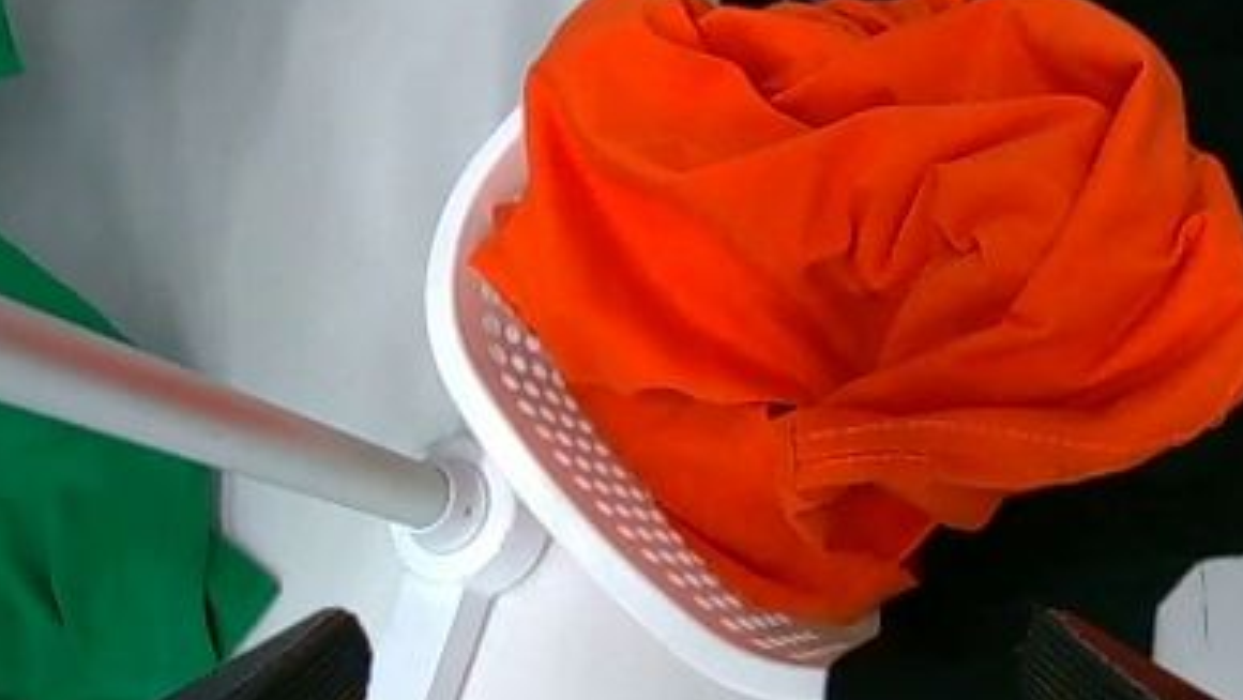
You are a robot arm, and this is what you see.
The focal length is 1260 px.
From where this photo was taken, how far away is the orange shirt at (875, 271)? 13.6 inches
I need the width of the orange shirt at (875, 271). 7.7 inches
